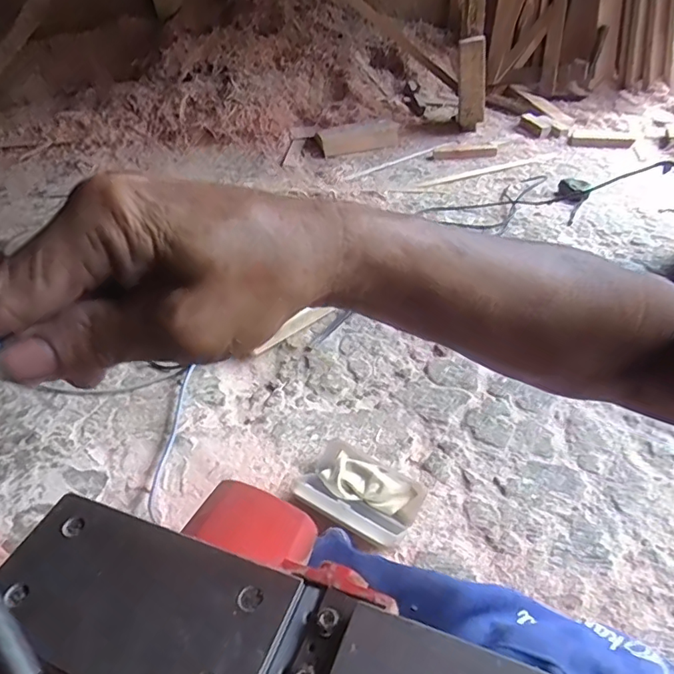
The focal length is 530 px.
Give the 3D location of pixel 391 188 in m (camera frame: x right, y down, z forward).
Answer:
(0.152, -0.416, 1.489)

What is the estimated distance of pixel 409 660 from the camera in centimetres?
22.9

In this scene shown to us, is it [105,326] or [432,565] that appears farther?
[432,565]

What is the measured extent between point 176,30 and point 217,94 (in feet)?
1.39

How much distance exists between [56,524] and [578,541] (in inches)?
23.89

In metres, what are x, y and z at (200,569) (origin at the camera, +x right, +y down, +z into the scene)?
(-0.070, 0.118, 0.270)

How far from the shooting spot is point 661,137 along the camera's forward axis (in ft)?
5.36

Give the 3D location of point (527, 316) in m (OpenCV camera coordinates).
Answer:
(0.092, -0.010, 0.257)

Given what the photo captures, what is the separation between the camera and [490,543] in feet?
2.21

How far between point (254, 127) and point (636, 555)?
4.965ft

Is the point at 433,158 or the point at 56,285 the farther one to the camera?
the point at 433,158

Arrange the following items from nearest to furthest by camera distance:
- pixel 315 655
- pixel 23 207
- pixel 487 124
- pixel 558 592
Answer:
pixel 315 655 → pixel 558 592 → pixel 23 207 → pixel 487 124

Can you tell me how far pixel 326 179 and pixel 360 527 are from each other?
1113 millimetres

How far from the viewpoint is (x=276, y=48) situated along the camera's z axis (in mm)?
1808

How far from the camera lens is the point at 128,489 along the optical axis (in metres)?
0.75

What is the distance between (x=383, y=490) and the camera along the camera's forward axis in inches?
28.19

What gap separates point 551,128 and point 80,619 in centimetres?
183.9

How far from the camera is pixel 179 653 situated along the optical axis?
0.24 metres

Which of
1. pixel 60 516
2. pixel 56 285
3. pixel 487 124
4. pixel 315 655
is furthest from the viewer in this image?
pixel 487 124

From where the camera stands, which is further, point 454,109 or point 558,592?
point 454,109

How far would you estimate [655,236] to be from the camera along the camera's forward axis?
1.23 meters

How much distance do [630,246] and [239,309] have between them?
126.1 cm

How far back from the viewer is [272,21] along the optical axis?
1844mm
